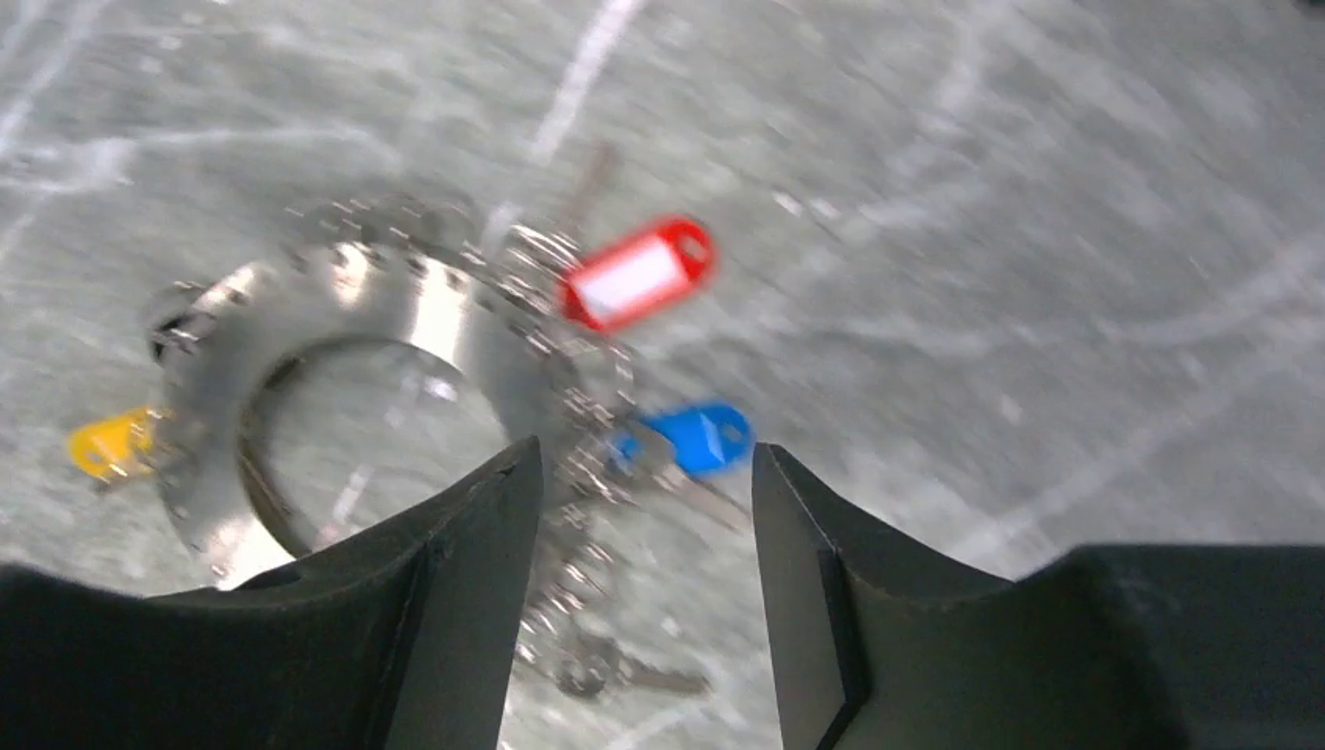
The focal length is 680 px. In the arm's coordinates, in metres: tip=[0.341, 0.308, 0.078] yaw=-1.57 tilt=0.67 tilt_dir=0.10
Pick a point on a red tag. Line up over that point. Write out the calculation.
Red tag: pixel (650, 269)
Where the gripper would land: (674, 390)
Offset right in the image ≈ -0.006 m
Offset up in the image ≈ 0.038 m
Image right, in the arm's axes = (cos(yaw), sin(yaw)) = (cos(-1.57), sin(-1.57)) = (0.001, -1.000)
Image up, in the arm's axes = (-sin(yaw), cos(yaw)) = (1.000, 0.001)
Move = offset right · image right + offset up · image up = -0.006 · (0.001, -1.000) + 0.038 · (1.000, 0.001) = (0.038, 0.006) m
Target = tip + move = (0.341, 0.308) + (0.038, 0.006) = (0.379, 0.314) m
Length of the move = √(0.038² + 0.006²) = 0.038 m
Lined up already (within 0.02 m)? 0.038 ≥ 0.02, so no
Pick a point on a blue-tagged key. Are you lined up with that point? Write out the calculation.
Blue-tagged key: pixel (705, 428)
Where the gripper would land: (674, 390)
Offset right in the image ≈ 0.010 m
Offset up in the image ≈ -0.011 m
Image right, in the arm's axes = (cos(yaw), sin(yaw)) = (cos(-1.57), sin(-1.57)) = (0.001, -1.000)
Image up, in the arm's axes = (-sin(yaw), cos(yaw)) = (1.000, 0.001)
Move = offset right · image right + offset up · image up = 0.010 · (0.001, -1.000) + (-0.011) · (1.000, 0.001) = (-0.011, -0.010) m
Target = tip + move = (0.341, 0.308) + (-0.011, -0.010) = (0.330, 0.298) m
Length of the move = √((-0.011)² + (-0.010)²) = 0.015 m
Lined up (within 0.02 m)? 0.015 < 0.02, so yes
